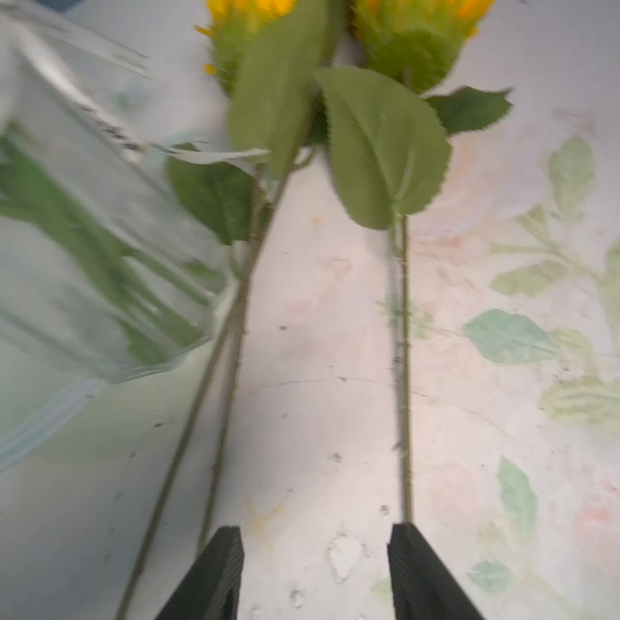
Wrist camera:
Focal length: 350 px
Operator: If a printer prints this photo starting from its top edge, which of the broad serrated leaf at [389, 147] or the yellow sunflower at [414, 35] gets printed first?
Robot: The yellow sunflower.
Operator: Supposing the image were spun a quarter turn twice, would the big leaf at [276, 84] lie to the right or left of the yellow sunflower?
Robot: Right.
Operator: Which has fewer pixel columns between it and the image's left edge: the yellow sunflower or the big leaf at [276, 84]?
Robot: The big leaf.
